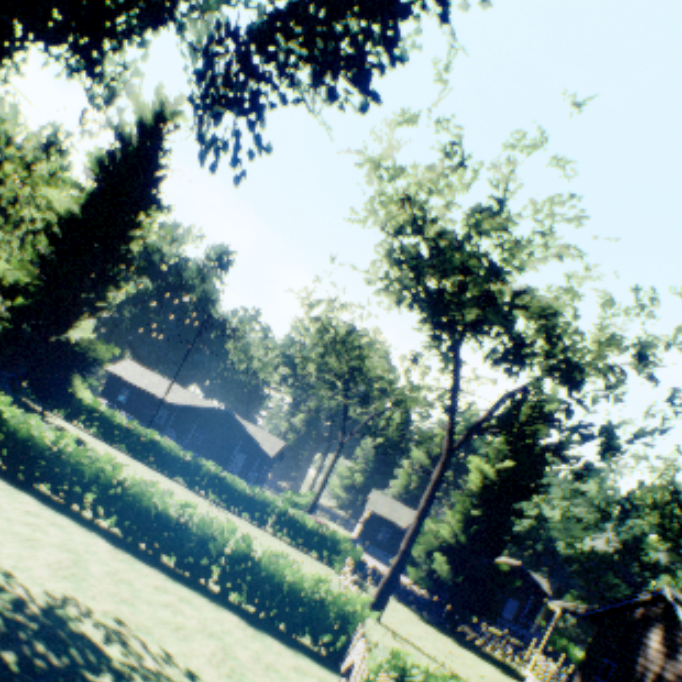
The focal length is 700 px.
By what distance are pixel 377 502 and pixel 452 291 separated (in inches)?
1906

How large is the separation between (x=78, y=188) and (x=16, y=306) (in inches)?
316

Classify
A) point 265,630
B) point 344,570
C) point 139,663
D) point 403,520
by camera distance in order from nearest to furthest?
point 139,663
point 265,630
point 344,570
point 403,520

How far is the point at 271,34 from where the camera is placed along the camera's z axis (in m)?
15.4

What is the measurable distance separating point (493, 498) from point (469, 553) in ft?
12.0

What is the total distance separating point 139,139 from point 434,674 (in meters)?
37.0

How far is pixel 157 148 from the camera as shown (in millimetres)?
41176

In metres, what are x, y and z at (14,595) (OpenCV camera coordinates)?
(-5.76, 4.49, 11.29)

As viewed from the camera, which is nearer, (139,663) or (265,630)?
(139,663)

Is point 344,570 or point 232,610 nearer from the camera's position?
point 232,610

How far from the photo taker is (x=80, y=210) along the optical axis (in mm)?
39650

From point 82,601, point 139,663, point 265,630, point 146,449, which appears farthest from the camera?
point 146,449

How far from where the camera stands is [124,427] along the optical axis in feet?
150

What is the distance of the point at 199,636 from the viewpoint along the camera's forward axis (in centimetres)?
1477

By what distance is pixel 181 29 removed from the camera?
19511 mm

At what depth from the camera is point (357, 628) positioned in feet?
63.4

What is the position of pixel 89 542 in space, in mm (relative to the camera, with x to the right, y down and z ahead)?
(-6741, 5406, 17561)

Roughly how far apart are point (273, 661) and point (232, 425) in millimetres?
55419

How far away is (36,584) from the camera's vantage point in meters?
12.4

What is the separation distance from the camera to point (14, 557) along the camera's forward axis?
13179mm

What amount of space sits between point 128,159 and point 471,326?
21.1m

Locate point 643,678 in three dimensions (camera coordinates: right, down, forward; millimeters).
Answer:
(9898, 11349, 24008)
